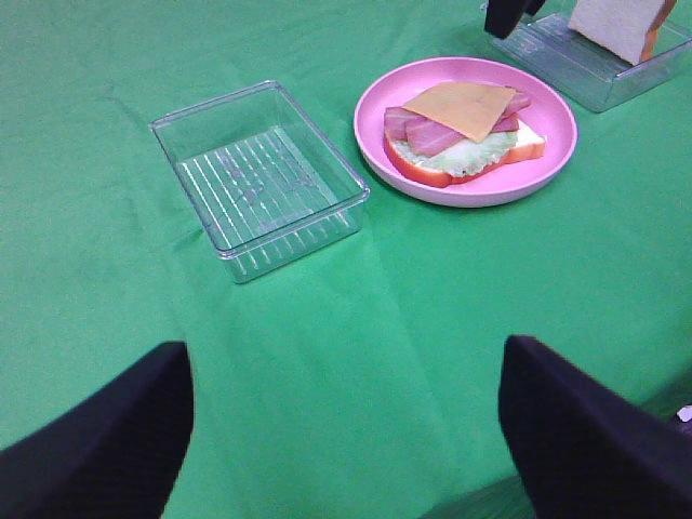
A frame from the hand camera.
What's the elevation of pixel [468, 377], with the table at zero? 0 cm.
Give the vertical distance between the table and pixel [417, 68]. 3 cm.
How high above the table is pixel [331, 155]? 4 cm.
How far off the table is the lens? 36 cm.
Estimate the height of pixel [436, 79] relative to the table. 2 cm.
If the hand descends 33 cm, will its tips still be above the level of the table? No.
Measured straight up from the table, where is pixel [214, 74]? 0 cm.
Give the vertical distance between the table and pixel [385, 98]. 2 cm.
